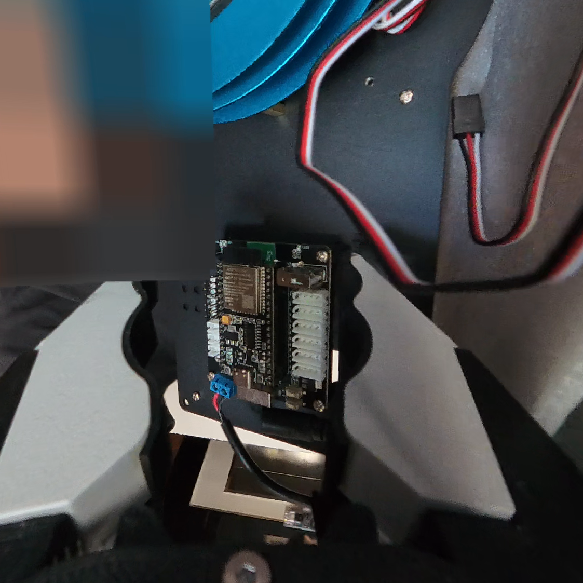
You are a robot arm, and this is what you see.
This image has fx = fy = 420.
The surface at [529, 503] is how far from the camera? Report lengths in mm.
It's roughly 66 mm from the lens.
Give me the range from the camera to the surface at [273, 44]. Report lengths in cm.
About 10.8 cm.
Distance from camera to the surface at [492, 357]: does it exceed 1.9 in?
yes
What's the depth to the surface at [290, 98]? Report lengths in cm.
Depth: 16.9 cm.
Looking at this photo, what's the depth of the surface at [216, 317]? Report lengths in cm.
About 18.5 cm from the camera.
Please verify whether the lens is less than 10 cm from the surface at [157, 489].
yes
